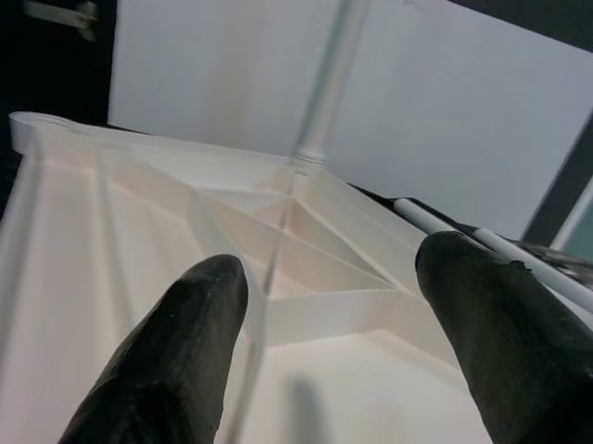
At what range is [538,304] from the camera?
0.214 feet

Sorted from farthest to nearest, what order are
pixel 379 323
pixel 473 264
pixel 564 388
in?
pixel 379 323, pixel 473 264, pixel 564 388

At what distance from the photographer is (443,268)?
89 millimetres

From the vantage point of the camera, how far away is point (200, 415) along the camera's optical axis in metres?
0.066

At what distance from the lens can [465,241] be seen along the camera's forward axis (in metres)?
0.091

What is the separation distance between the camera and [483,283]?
73 mm

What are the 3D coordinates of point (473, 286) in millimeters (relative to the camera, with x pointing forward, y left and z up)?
(76, -35, -13)

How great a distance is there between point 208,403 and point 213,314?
0.016 metres

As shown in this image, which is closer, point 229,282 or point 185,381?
point 185,381

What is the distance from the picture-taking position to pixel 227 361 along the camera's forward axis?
0.083 metres

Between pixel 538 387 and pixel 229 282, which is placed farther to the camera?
pixel 229 282

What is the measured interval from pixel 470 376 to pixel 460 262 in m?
0.024

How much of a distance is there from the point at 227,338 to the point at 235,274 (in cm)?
1.6

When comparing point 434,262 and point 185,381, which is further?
point 434,262

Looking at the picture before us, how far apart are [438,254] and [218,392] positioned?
0.197 ft

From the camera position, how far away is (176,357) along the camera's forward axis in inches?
2.41

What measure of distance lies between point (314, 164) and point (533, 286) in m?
0.372

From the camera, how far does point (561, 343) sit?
0.058 metres

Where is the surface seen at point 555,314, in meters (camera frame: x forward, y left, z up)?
(0.063, -0.043, -0.016)

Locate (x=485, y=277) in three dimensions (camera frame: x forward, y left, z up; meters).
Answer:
(0.073, -0.036, -0.011)

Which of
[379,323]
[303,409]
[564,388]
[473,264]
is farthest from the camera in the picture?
[379,323]

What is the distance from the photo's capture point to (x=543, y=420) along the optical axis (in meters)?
0.058
